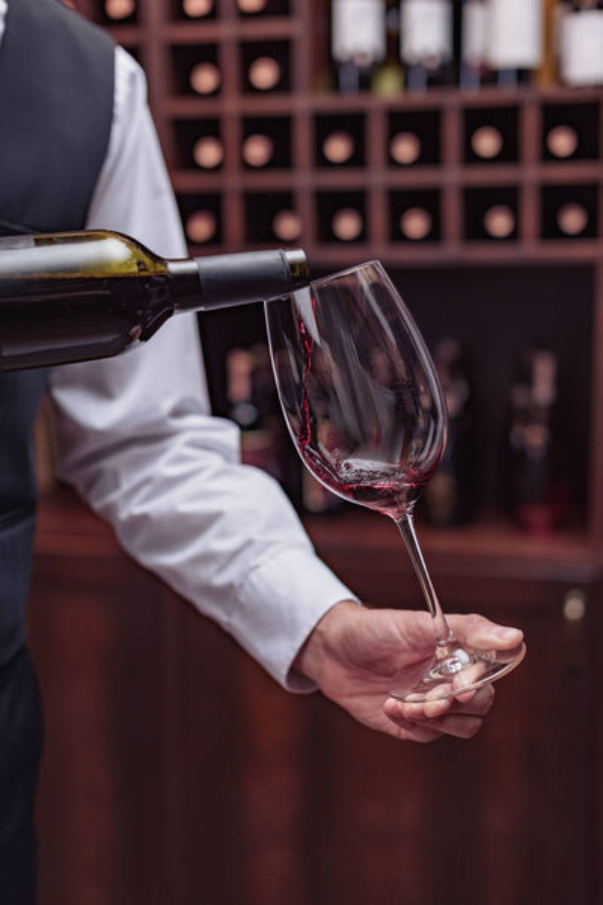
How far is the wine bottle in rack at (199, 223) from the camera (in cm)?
185.9
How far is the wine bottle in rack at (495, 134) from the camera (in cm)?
179.2
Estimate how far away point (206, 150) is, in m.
1.83
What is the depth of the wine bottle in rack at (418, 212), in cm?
185.4
